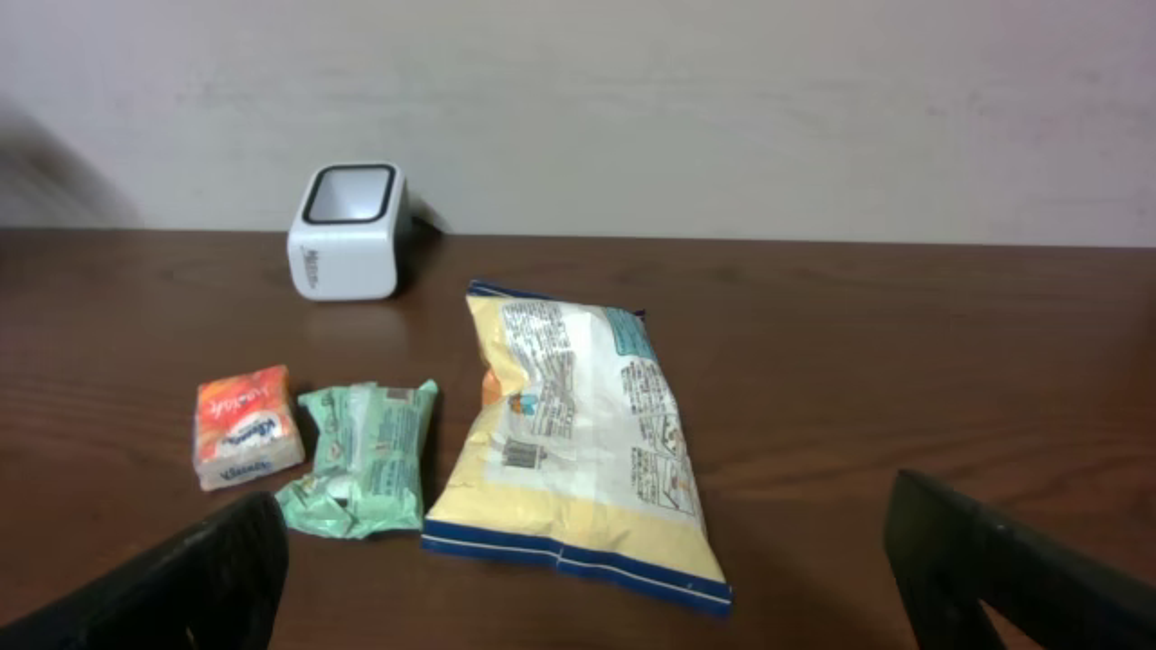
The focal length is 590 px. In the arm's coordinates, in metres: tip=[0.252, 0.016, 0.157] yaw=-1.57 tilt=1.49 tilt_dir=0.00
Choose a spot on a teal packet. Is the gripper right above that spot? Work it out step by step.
Teal packet: at (354, 499)
Spot straight below the gripper: below the picture
Gap right in the picture: about -0.106 m
Gap up in the picture: about 0.135 m
Picture right, in the arm's axes = (cos(yaw), sin(yaw)) = (cos(-1.57), sin(-1.57)) = (0.001, -1.000)
Picture up, in the arm's axes = (-sin(yaw), cos(yaw)) = (1.000, 0.001)
Move = gap right * picture right + gap up * picture up = -0.106 * (0.001, -1.000) + 0.135 * (1.000, 0.001) = (0.135, 0.106) m
New position = tip + move = (0.252, 0.016) + (0.135, 0.106) = (0.387, 0.122) m
Length of the move = sqrt(0.135^2 + 0.106^2) = 0.172 m
Lined up (within 0.02 m)? 0.172 >= 0.02, so no
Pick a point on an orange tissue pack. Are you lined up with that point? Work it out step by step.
Orange tissue pack: at (246, 439)
Spot straight below the gripper: below the picture
Gap right in the picture: about -0.180 m
Gap up in the picture: about 0.178 m
Picture right, in the arm's axes = (cos(yaw), sin(yaw)) = (cos(-1.57), sin(-1.57)) = (0.001, -1.000)
Picture up, in the arm's axes = (-sin(yaw), cos(yaw)) = (1.000, 0.001)
Move = gap right * picture right + gap up * picture up = -0.180 * (0.001, -1.000) + 0.178 * (1.000, 0.001) = (0.178, 0.180) m
New position = tip + move = (0.252, 0.016) + (0.178, 0.180) = (0.430, 0.196) m
Length of the move = sqrt(0.178^2 + 0.180^2) = 0.253 m
Lined up (within 0.02 m)? 0.253 >= 0.02, so no
